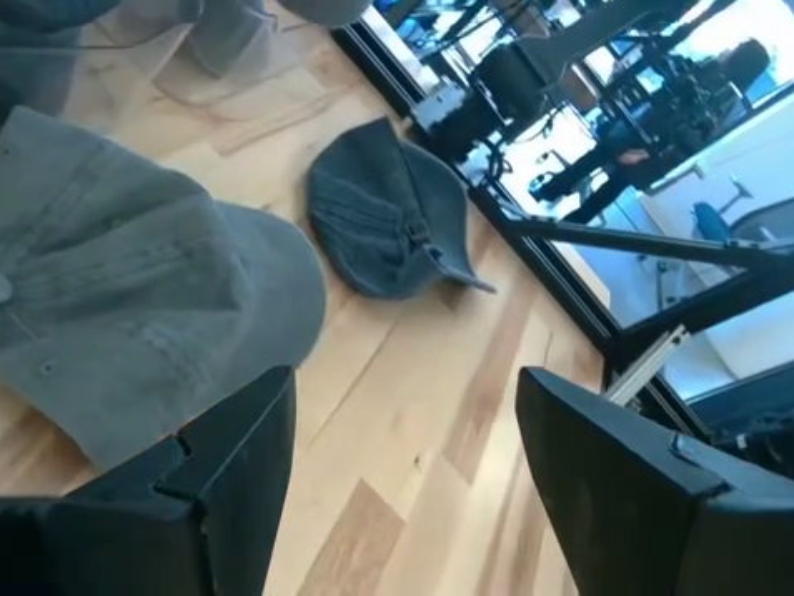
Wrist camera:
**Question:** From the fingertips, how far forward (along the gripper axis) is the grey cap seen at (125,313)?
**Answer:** around 16.0 cm

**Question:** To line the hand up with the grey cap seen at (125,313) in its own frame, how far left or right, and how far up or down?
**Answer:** 13.2 cm to the left / 4.5 cm down

